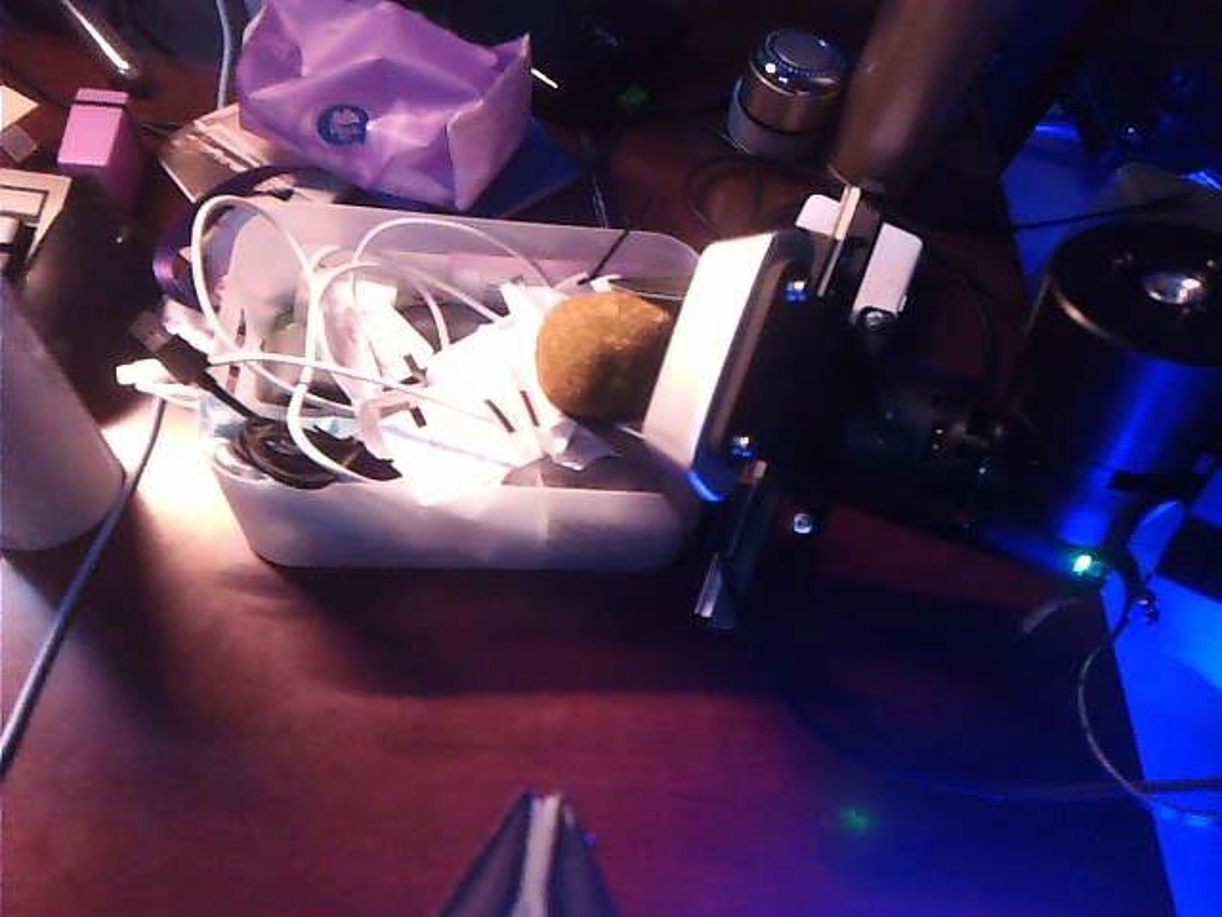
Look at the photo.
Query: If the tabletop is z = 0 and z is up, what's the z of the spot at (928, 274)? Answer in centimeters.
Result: 0.0 cm
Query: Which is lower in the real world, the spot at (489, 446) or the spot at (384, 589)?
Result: The spot at (384, 589)
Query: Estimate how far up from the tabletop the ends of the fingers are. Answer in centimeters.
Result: 30.1 cm
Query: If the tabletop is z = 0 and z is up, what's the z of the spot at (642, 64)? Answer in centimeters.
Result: 1.6 cm
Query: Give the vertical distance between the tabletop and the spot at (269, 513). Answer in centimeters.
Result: 5.6 cm
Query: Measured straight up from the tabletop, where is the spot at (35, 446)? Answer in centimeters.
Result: 6.9 cm
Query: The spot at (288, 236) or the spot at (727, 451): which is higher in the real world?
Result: The spot at (727, 451)
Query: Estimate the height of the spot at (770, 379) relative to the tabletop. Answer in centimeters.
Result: 21.0 cm
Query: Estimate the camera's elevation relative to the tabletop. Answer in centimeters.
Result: 40.2 cm
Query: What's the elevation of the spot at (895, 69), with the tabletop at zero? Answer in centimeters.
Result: 9.6 cm
